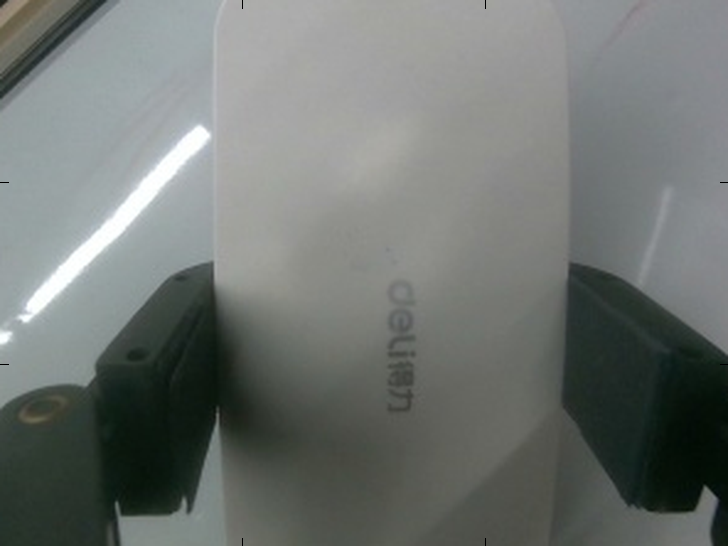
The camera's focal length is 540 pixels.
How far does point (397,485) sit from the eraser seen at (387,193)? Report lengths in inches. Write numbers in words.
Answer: two inches
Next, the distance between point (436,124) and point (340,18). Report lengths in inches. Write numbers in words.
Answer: one inch
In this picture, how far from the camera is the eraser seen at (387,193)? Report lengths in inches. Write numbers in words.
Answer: four inches
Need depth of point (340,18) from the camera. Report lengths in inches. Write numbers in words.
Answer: three inches
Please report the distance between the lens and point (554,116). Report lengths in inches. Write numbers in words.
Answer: four inches
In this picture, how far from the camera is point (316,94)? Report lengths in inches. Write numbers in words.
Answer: three inches
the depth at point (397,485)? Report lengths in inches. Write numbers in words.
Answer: four inches
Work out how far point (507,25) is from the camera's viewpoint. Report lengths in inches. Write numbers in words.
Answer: four inches
